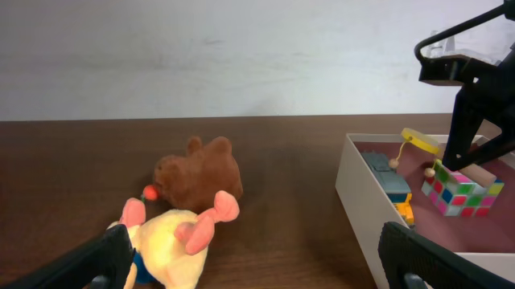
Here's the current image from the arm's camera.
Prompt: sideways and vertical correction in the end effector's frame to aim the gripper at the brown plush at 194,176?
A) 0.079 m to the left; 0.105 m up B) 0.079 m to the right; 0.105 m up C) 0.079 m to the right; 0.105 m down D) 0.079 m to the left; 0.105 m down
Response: D

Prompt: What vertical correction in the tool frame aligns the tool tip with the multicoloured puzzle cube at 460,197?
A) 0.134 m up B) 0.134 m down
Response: B

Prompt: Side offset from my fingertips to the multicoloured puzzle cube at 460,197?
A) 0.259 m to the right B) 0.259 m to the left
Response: A

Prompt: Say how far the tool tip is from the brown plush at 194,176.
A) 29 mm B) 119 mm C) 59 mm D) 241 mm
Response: D

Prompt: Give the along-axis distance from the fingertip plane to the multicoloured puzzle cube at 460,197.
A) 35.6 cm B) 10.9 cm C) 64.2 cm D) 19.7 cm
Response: D

